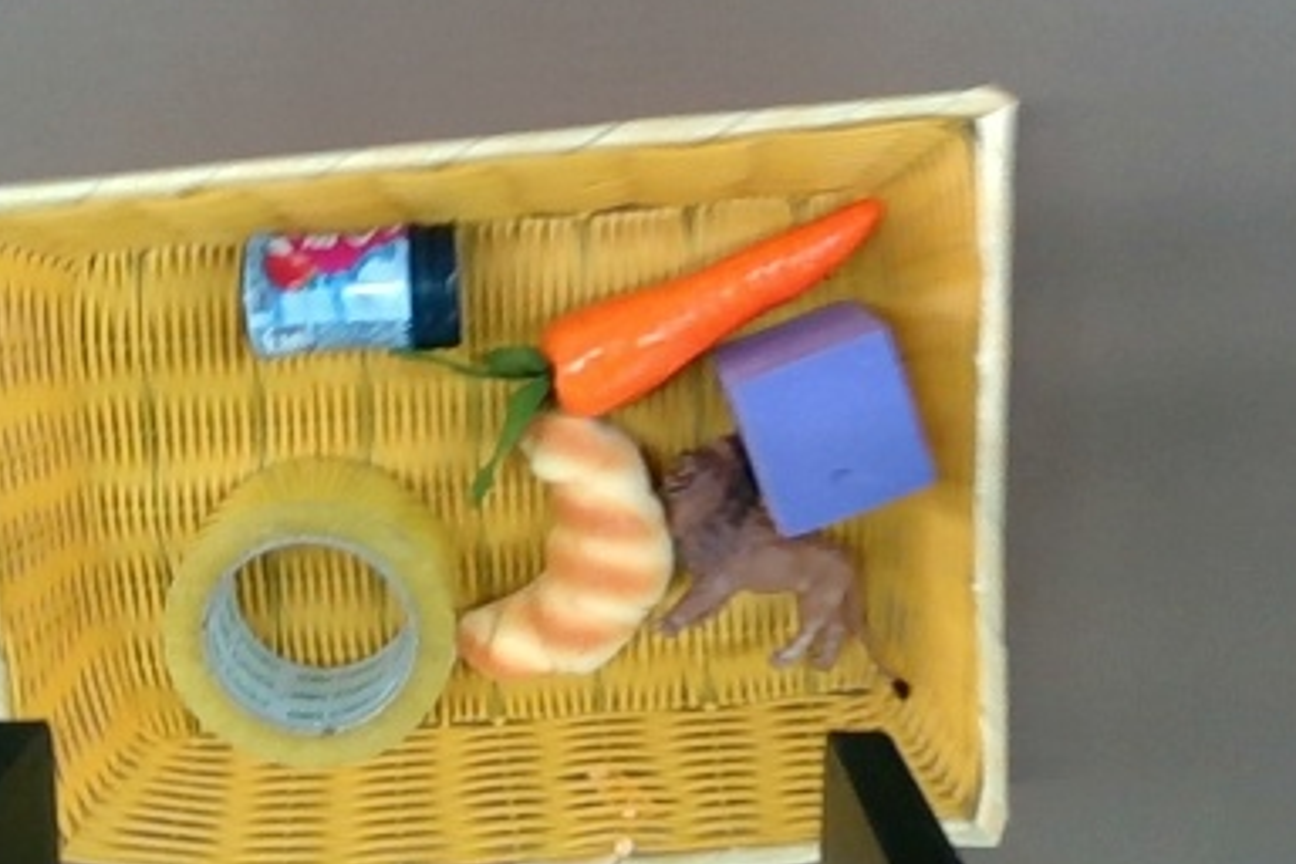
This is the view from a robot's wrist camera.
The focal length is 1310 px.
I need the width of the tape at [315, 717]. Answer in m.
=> Just about 0.11 meters.
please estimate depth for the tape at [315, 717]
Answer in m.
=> The tape at [315, 717] sits about 0.51 meters away.
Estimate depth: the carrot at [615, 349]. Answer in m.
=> The depth is 0.49 meters.
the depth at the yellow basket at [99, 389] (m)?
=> Roughly 0.52 meters from the viewpoint.
